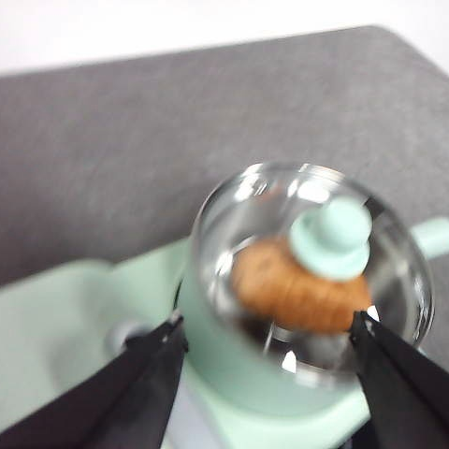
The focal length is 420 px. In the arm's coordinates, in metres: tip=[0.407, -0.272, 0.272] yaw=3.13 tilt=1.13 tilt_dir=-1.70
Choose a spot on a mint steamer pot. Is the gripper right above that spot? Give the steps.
Mint steamer pot: at (272, 369)
Going straight down, the gripper lands at: (213, 445)
Error right in the image ≈ 0.026 m
Error up in the image ≈ 0.034 m
Image right, in the arm's axes = (cos(yaw), sin(yaw)) = (cos(3.13), sin(3.13)) = (-1.000, 0.012)
Image up, in the arm's axes = (-sin(yaw), cos(yaw)) = (-0.012, -1.000)
Move = error right × image right + error up × image up = 0.026 × (-1.000, 0.012) + 0.034 × (-0.012, -1.000) = (-0.026, -0.034) m
Goal = tip + move = (0.407, -0.272) + (-0.026, -0.034) = (0.381, -0.306) m
Distance to move = √((-0.026)² + (-0.034)²) = 0.043 m
Lined up (within 0.02 m)? 0.043 ≥ 0.02, so no
